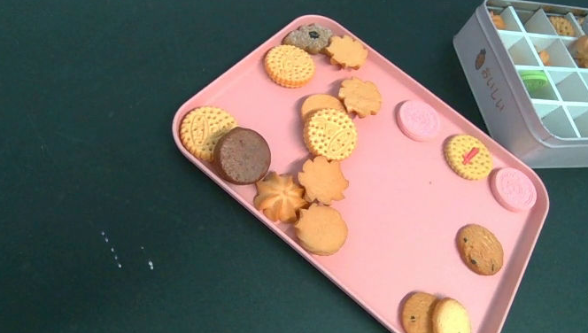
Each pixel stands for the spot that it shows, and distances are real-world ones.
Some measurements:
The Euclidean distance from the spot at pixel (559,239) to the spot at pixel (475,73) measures 18.5cm.
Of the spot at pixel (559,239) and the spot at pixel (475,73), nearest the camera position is the spot at pixel (559,239).
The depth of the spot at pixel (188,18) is 37.5cm.
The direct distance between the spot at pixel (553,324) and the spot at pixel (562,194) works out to 13.6cm.
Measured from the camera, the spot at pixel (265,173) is 29.9cm away.
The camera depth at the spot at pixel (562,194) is 38.6cm.
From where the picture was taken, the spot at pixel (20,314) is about 23.6cm away.
